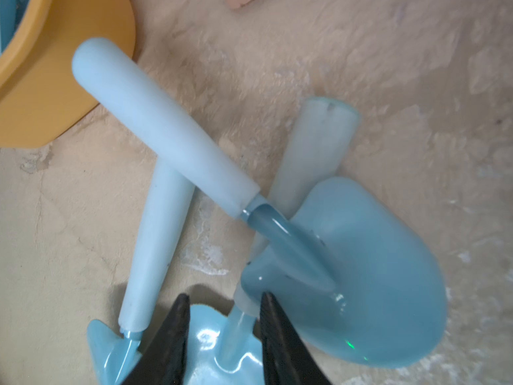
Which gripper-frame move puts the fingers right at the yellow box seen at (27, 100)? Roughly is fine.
11 centimetres to the left, 7 centimetres up, 7 centimetres forward

